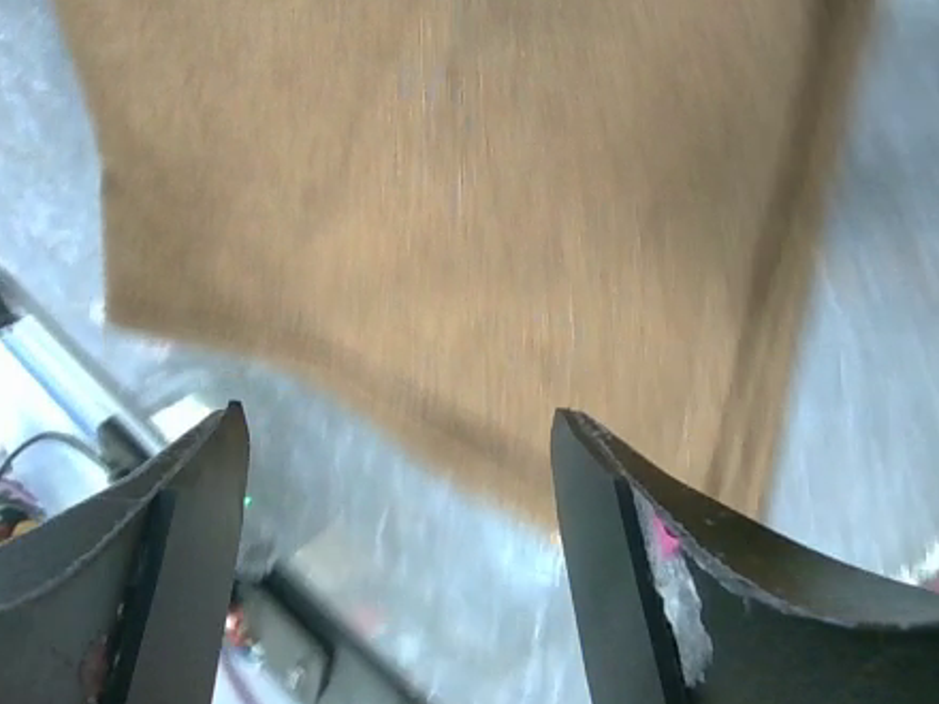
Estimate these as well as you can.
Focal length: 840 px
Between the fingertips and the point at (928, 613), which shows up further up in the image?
The fingertips
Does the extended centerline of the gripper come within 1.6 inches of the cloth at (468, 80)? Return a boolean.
True
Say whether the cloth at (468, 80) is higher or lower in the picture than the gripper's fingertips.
Higher
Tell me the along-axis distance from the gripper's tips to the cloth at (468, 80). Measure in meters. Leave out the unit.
0.086
